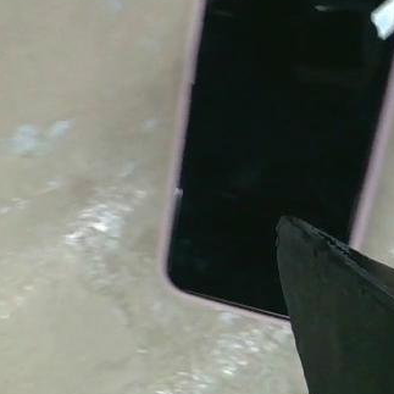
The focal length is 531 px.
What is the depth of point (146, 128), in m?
0.224
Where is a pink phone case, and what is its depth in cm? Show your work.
Position in the image: (290, 99)
Edges: (180, 98), (390, 130)
Span in the image = sqrt((390 - 180)^2 + (130 - 98)^2) = 212 px
Physical span: about 7.7 cm
Depth = focal length * physical span / span in the image = 531 * 7.7 / 212 = 19.3 cm
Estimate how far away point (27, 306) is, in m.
0.264
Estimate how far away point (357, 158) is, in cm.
19.1
